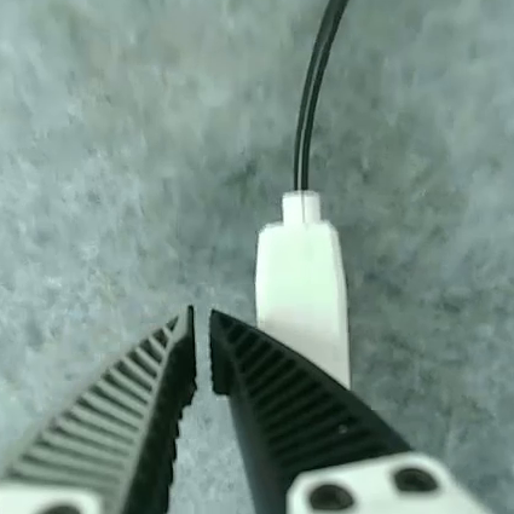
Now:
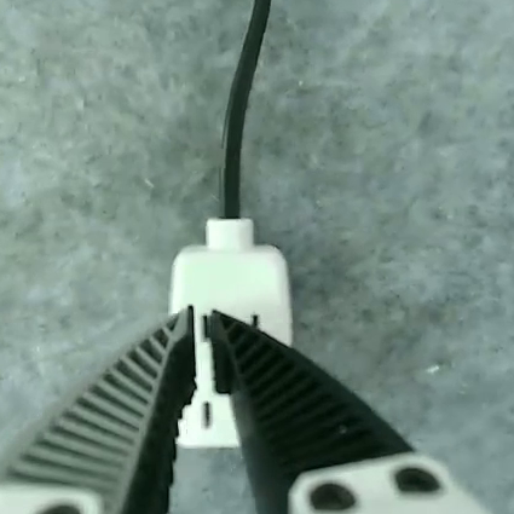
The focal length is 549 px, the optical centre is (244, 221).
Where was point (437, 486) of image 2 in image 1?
on the gripper
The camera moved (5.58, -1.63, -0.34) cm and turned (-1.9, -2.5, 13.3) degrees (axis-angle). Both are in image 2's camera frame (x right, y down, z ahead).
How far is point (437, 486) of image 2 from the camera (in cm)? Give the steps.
Match in image 1: it moves with the camera, so can't triangulate
Depth by eye ≈ 7.3 cm
